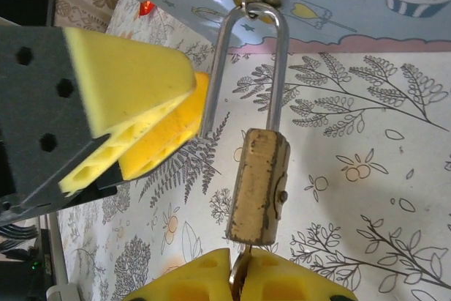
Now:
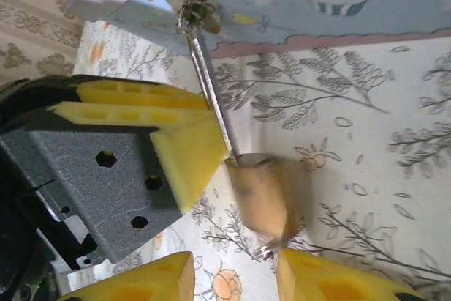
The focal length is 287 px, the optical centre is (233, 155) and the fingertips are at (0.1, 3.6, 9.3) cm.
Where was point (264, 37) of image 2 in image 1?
[318, 35]
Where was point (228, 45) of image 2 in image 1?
[275, 40]
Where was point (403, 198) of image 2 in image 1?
out of view
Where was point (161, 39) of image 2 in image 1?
[205, 27]
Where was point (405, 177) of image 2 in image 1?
out of view
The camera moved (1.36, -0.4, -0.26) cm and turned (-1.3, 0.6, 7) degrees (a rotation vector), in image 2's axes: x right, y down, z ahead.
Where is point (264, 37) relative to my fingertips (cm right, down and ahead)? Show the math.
In image 1: (318, 35)
Lens distortion: small
With the camera's turn undone = (318, 35) rotated by (1.3, -0.6, -7) degrees = (300, 18)
Disparity in x = 300 - 264 = 36 px
Pixels from centre = 300 - 233 = 67 px
Depth = (focal length * move right - pixels from centre * move ahead) / disparity = (287 * 1.36 - 67 * (-0.26)) / 36 = (390.32 - (-17.42)) / 36 = 407.74 / 36 = 11.3 cm
Right of the camera = (x - centre x) * depth / focal length = (264 - 233) * 11.3 / 287 = 1.2 cm
Down from the camera = (y - centre y) * depth / focal length = (37 - 155) * 11.3 / 287 = -4.6 cm
Offset = (right, down, depth) - fingertips = (1.2, -4.6, 11.3) - (0.1, 3.6, 9.3) = (1.1, -8.2, 2.0) cm
Between the fingers? no
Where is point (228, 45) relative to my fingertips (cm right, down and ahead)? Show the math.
In image 1: (275, 40)
Lens distortion: small
With the camera's turn undone = (275, 40) rotated by (1.3, -0.6, -7) degrees = (257, 28)
Disparity in x = 257 - 228 = 29 px
Pixels from centre = 257 - 233 = 24 px
Depth = (focal length * move right - pixels from centre * move ahead) / disparity = (287 * 1.36 - 24 * (-0.26)) / 29 = (390.32 - (-6.24)) / 29 = 396.56 / 29 = 13.7 cm
Right of the camera = (x - centre x) * depth / focal length = (228 - 233) * 13.7 / 287 = -0.2 cm
Down from the camera = (y - centre y) * depth / focal length = (45 - 155) * 13.7 / 287 = -5.3 cm
Offset = (right, down, depth) - fingertips = (-0.2, -5.3, 13.7) - (0.1, 3.6, 9.3) = (-0.3, -8.9, 4.4) cm
Between the fingers? no
